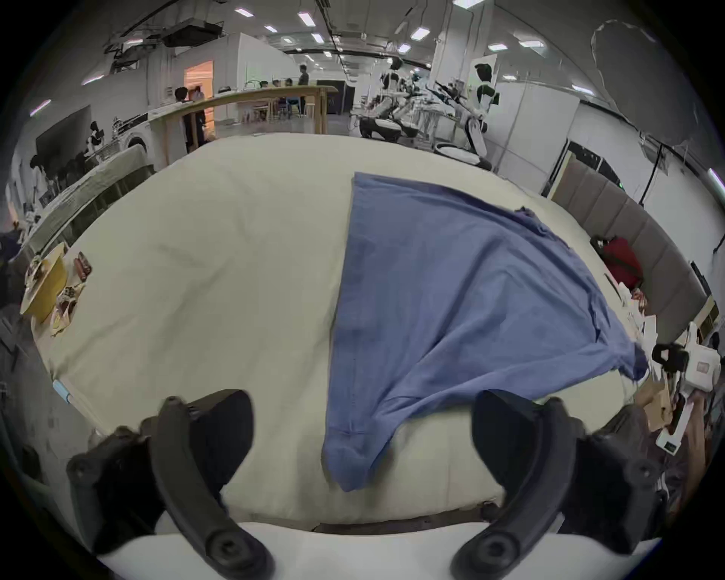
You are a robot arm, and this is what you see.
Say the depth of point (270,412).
131mm
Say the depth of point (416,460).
119mm
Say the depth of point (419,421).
141mm
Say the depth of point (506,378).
148mm
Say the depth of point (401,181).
443mm
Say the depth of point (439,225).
337mm
